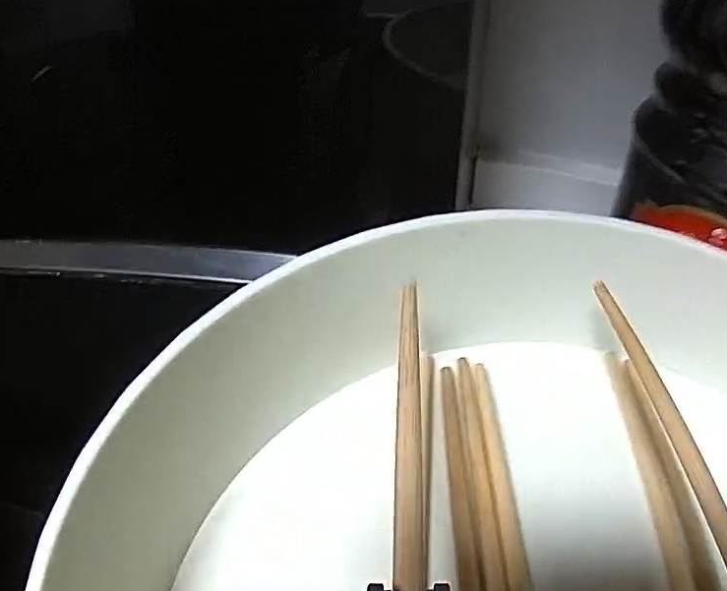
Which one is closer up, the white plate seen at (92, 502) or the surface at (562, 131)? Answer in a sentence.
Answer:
Of the white plate seen at (92, 502) and the surface at (562, 131), the camera is closer to the white plate seen at (92, 502).
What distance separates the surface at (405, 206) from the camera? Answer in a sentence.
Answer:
The surface at (405, 206) lies at roughly 27.3 cm from the camera.
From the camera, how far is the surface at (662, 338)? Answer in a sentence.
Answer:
The z-distance from the camera to the surface at (662, 338) is 21.7 cm.
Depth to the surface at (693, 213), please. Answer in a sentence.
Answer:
The surface at (693, 213) lies at roughly 20.8 cm from the camera.
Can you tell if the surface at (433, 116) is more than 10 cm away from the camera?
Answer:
Yes.
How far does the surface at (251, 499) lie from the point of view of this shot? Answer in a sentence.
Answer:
Looking through the camera, the surface at (251, 499) is about 18.7 cm away.
